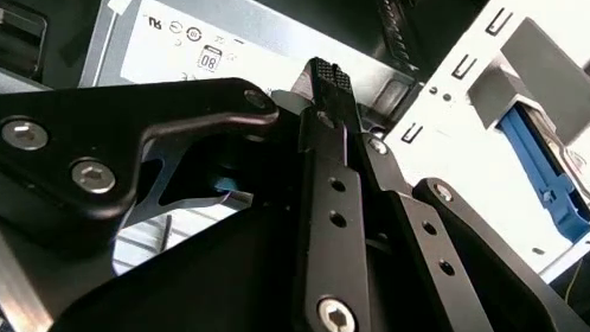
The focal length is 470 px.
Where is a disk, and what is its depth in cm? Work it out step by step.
Location: (539, 172)
Endpoints: (531, 183), (559, 165)
Size in the image = √((559 - 531)² + (183 - 165)²) = 33 px
Physical size ≈ 2.0 cm
Depth = focal length · physical size / size in the image = 470 · 2.0 / 33 = 28.5 cm
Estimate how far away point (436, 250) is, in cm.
8.8
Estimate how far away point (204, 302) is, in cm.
6.7
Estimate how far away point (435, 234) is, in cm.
9.5
